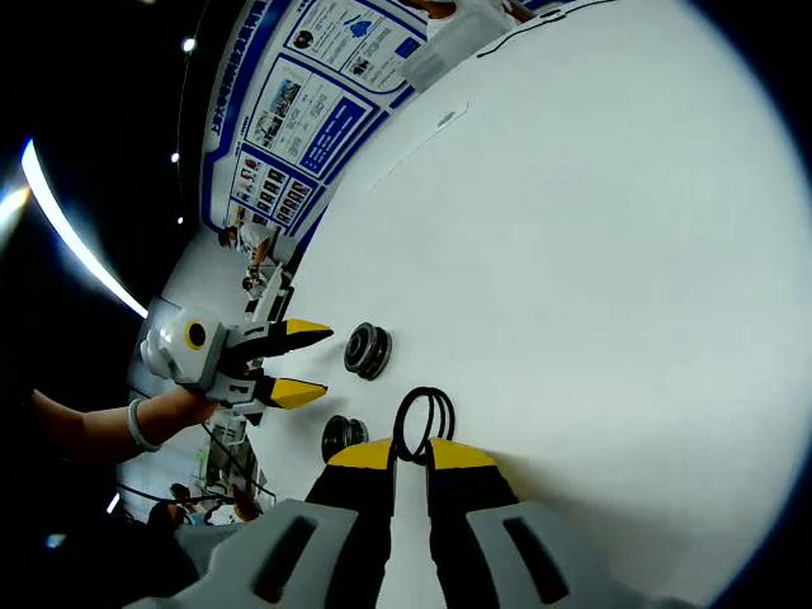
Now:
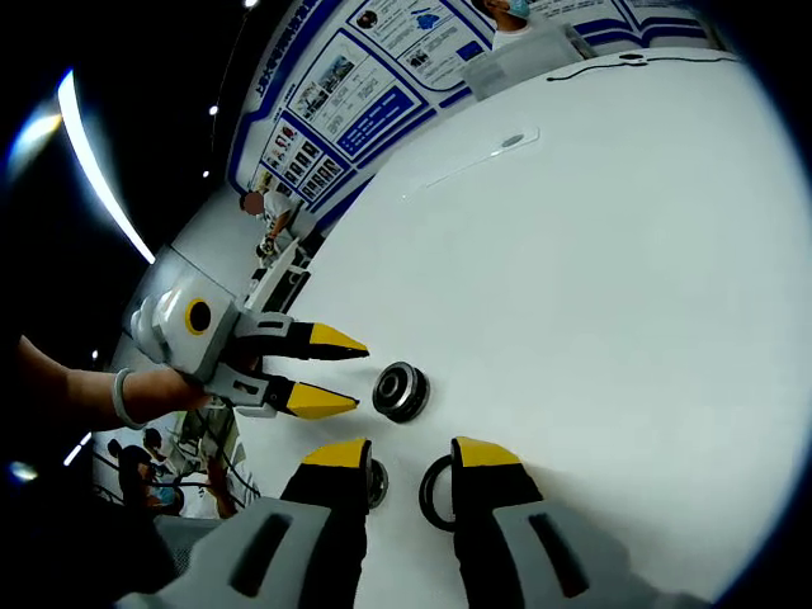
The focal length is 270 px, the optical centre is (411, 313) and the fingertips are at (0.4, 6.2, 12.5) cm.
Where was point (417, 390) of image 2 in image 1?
[377, 343]
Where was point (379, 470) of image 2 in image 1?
[357, 425]
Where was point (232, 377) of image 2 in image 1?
[228, 382]
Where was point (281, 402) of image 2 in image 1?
[266, 395]
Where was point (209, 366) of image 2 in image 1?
[210, 375]
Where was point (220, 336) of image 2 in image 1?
[215, 349]
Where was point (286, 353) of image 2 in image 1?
[268, 352]
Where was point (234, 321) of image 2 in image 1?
[224, 337]
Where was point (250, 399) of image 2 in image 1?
[243, 397]
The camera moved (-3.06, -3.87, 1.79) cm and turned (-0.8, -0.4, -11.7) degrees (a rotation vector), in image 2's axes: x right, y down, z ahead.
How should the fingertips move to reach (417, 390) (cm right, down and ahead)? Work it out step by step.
Match in image 1: (377, 343)
Lens distortion: small
With the camera's turn undone = (377, 343) rotated by (0.8, 0.4, 11.7) degrees = (374, 332)
Parallax in y = 332 − 390 = -58 px
Pixels from centre = 332 − 313 = 19 px
Depth = (focal length × move down − pixels from centre × move ahead) / parallax = (270 × (-3.87) − 19 × 1.79) / (-58) = (-1044.9 − 34.01) / (-58) = -1078.91 / (-58) = 18.6 cm
Right of the camera ≈ 0.4 cm
Down from the camera ≈ 5.5 cm
Offset = (right, down, depth) − fingertips = (0.4, 5.5, 18.6) − (0.4, 6.2, 12.5) = (0.0, -0.7, 6.1) cm
Between the fingers? no
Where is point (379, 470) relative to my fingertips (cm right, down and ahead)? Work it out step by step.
Match in image 1: (357, 425)
Lens distortion: too large to triangulate
Depth by eye ≈ 16.3 cm
Right of the camera ≈ -2.2 cm
Down from the camera ≈ 10.8 cm
Offset = (right, down, depth) − fingertips = (-2.2, 10.8, 16.3) − (0.4, 6.2, 12.5) = (-2.6, 4.6, 3.8) cm
Between the fingers? no
